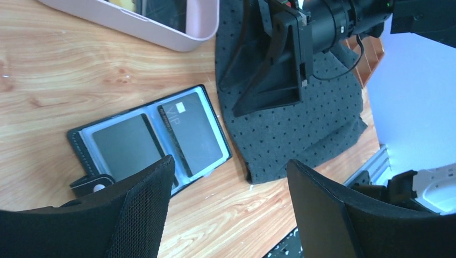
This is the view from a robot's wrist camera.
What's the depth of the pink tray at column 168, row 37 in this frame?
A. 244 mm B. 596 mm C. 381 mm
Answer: A
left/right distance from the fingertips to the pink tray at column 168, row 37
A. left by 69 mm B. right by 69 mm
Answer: A
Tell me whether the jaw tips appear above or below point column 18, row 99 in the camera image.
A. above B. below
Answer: B
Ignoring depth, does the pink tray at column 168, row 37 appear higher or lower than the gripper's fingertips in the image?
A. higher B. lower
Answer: A
